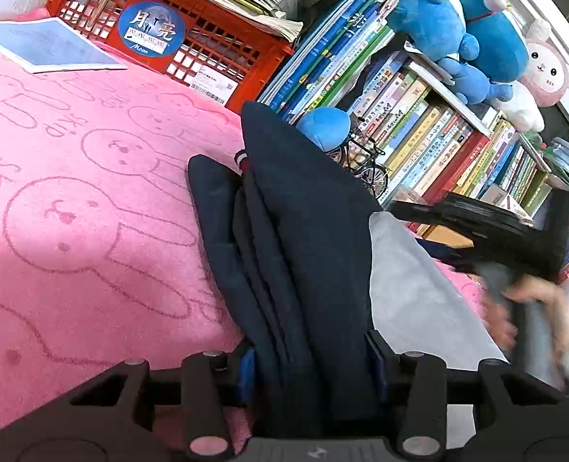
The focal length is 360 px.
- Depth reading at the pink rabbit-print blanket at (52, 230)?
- 0.140 metres.
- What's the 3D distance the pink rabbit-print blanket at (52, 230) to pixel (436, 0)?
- 0.546 metres.
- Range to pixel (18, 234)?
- 0.125 metres.
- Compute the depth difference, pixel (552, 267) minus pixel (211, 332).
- 0.093 metres.
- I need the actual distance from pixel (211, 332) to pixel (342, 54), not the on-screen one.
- 0.440 metres.
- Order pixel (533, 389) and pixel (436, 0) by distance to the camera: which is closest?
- Pixel (533, 389).
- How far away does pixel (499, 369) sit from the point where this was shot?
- 0.078 metres.
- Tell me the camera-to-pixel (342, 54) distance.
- 0.463 metres.
